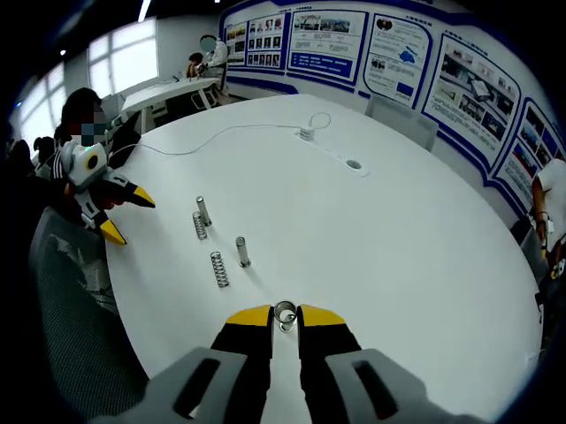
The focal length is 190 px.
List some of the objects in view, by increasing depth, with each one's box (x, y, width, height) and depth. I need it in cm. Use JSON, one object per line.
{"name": "metal spring", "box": [210, 251, 19, 37], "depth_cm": 24.1}
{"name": "white desk", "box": [107, 95, 434, 328], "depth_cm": 26.9}
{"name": "metal spring", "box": [193, 212, 14, 28], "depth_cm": 28.5}
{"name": "white power strip", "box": [295, 127, 76, 51], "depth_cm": 46.5}
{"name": "grey mesh chair", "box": [365, 95, 74, 57], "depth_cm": 73.8}

